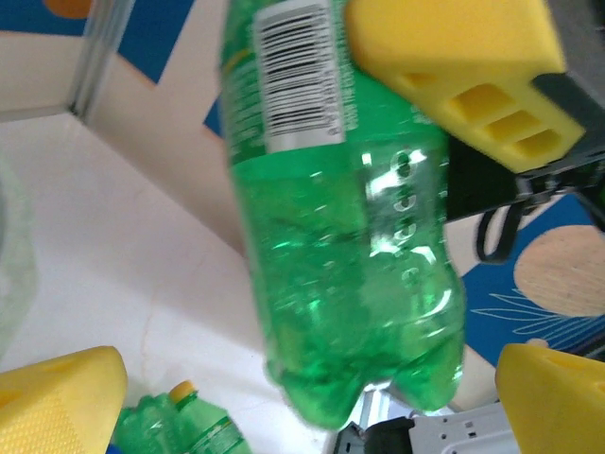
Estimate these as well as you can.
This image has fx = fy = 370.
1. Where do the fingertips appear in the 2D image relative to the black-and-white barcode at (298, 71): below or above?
below
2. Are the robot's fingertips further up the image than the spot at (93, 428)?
yes
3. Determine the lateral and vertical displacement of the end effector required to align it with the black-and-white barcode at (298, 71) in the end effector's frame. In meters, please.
0.003 meters left; 0.068 meters up
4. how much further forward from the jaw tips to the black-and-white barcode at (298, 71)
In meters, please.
0.015 meters
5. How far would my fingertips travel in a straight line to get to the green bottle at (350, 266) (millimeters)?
29 millimeters
